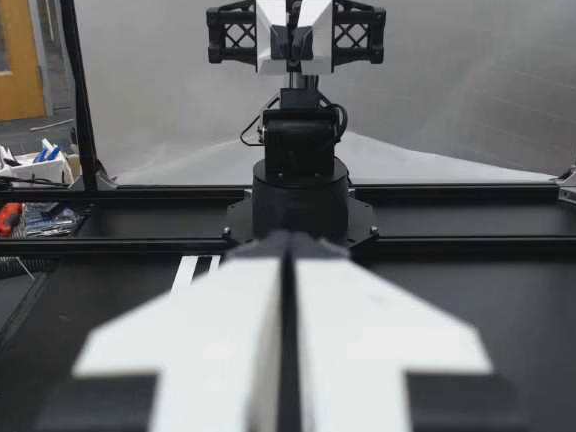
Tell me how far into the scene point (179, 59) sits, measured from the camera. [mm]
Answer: It's 936 millimeters away.
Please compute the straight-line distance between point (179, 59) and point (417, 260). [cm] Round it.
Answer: My estimate is 46 centimeters.
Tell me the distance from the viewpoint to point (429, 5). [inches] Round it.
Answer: Looks like 36 inches.
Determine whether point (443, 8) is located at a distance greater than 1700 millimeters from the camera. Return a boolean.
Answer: False
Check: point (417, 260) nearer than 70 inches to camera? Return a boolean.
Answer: True
